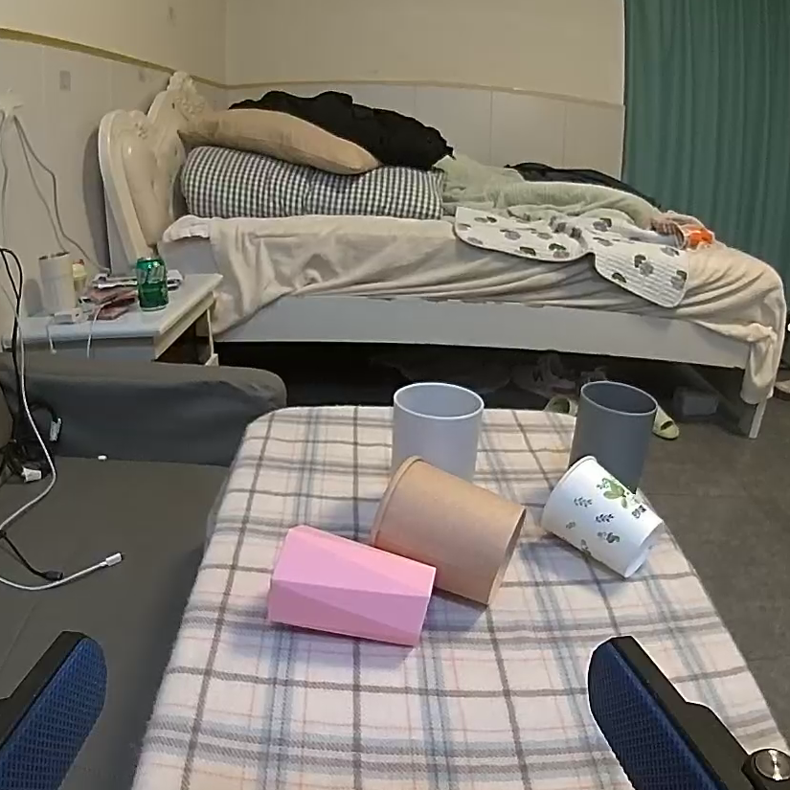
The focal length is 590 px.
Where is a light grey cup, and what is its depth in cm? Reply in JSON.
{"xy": [437, 429], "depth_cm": 43.6}
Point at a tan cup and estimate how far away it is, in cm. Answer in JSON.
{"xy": [449, 528], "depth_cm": 37.5}
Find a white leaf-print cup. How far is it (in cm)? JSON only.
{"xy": [602, 517], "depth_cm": 41.0}
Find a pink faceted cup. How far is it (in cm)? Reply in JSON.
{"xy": [353, 598], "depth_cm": 35.1}
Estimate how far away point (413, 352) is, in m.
1.995
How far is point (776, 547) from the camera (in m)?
1.205
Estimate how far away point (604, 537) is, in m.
0.408
